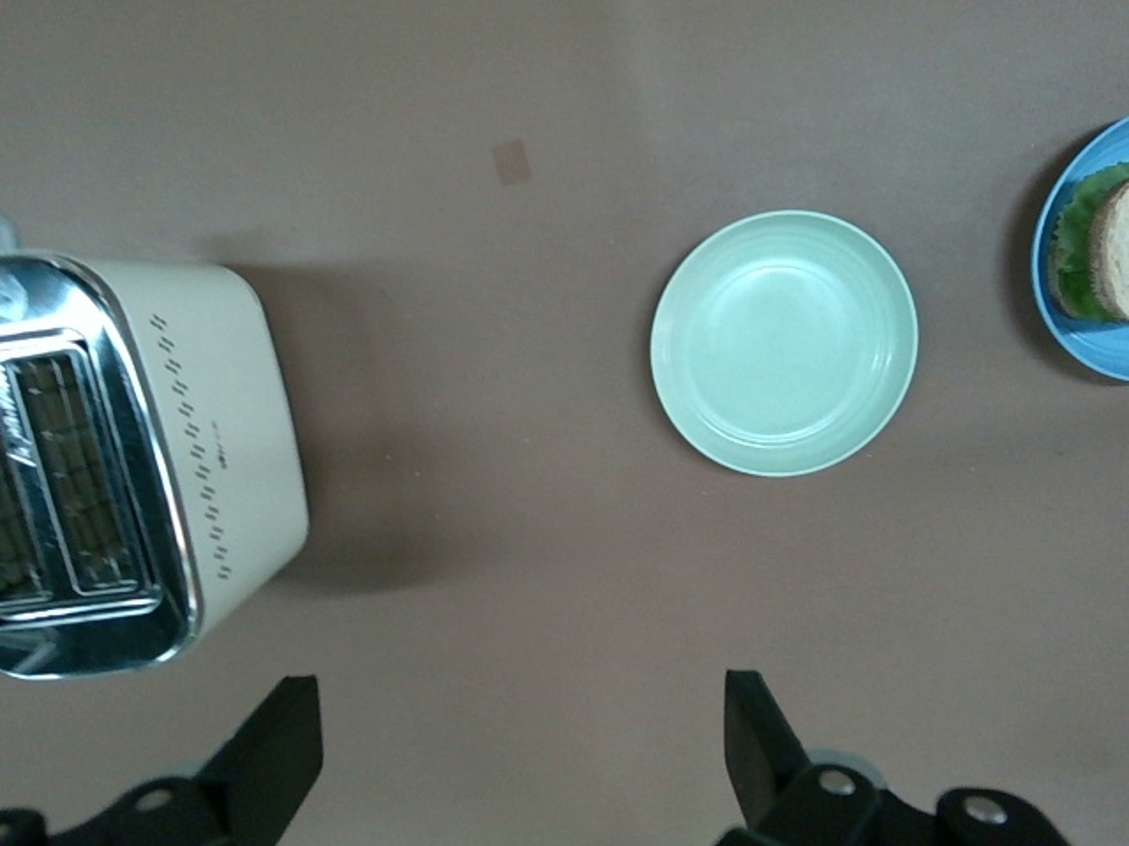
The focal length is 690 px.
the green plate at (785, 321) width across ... 0.20 m
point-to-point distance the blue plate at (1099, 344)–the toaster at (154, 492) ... 0.65 m
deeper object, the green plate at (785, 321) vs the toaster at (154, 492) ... The green plate
